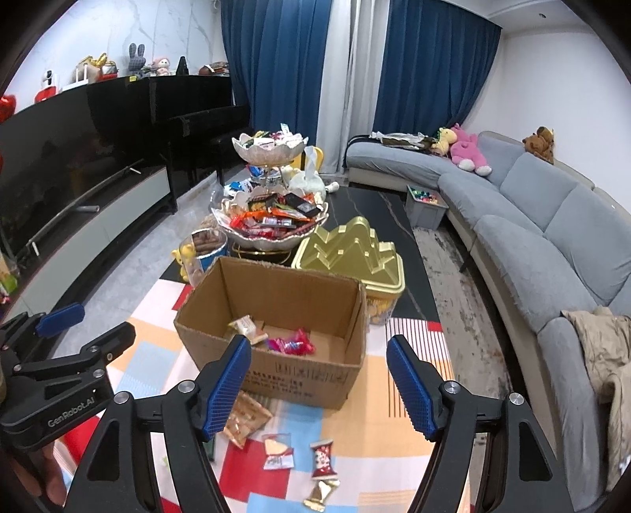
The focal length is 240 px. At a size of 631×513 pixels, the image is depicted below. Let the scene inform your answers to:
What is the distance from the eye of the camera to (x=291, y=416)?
32.5 cm

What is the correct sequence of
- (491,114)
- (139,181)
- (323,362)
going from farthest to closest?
(491,114) > (139,181) > (323,362)

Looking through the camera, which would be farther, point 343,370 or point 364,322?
point 364,322

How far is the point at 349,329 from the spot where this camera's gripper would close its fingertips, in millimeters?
285

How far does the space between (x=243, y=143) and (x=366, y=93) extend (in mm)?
2189

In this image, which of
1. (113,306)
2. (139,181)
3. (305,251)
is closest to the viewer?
(305,251)

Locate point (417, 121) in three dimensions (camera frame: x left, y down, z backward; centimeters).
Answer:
(-105.0, -161.2, -209.8)

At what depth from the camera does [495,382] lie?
743 millimetres

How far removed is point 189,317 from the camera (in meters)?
0.295

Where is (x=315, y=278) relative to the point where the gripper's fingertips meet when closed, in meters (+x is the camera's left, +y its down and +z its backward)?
(0.007, -0.027, -0.232)

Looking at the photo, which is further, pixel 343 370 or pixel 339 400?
pixel 339 400

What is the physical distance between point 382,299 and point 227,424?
1.085ft

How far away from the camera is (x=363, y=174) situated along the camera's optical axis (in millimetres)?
1768

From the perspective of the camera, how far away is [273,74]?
71.16 inches

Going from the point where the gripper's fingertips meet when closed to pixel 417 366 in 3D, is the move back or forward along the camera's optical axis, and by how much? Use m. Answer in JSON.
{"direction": "back", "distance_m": 0.035}

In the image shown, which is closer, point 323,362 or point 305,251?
point 323,362

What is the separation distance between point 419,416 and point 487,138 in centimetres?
280.7

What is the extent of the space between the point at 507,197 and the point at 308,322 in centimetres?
190.0

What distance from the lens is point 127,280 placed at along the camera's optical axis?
1.044 m

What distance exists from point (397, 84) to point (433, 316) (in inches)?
96.81

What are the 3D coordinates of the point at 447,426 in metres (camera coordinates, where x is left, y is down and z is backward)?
(-0.043, 0.052, -0.062)

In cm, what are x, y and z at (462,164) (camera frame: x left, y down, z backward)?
(-125.2, -93.7, -171.1)

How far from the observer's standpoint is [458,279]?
4.047 ft

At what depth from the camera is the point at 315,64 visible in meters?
1.732

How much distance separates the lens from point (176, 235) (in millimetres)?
1391

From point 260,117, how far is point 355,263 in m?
2.438

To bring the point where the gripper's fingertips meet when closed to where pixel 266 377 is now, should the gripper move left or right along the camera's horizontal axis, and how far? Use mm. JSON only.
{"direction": "left", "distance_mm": 69}
